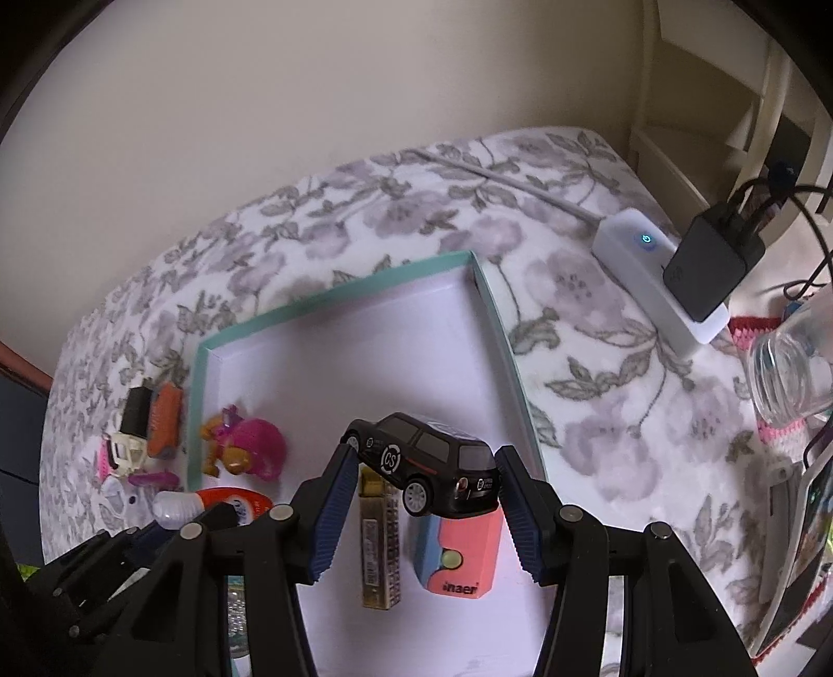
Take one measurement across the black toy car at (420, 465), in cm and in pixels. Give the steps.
Real size: about 3.0 cm
Endpoints: (406, 510), (434, 427)
Apparent size = sqrt((434 - 406)^2 + (510 - 427)^2) = 88 px
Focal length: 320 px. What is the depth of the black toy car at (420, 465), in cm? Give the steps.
Distance = focal length * real size / apparent size = 320 * 3.0 / 88 = 10.9 cm
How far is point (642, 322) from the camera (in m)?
0.185
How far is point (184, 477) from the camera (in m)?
0.215
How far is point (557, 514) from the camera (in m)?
0.074
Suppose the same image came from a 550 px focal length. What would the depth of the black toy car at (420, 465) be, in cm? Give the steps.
Distance = focal length * real size / apparent size = 550 * 3.0 / 88 = 18.8 cm
